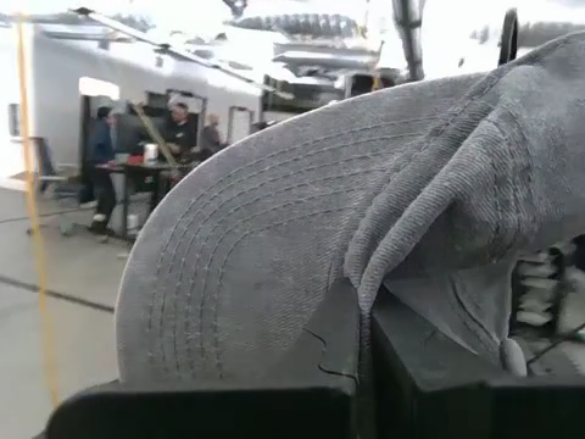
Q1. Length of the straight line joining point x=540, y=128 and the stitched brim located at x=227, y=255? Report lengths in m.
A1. Estimated: 0.098 m.

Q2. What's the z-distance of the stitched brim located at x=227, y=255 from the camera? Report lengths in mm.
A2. It's 125 mm away.

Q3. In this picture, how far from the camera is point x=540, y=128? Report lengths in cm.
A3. I'd say 10.5 cm.

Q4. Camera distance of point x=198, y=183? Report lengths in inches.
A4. The depth is 5.1 in.

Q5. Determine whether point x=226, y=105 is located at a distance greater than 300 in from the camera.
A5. No.

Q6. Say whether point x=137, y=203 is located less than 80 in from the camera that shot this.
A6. No.

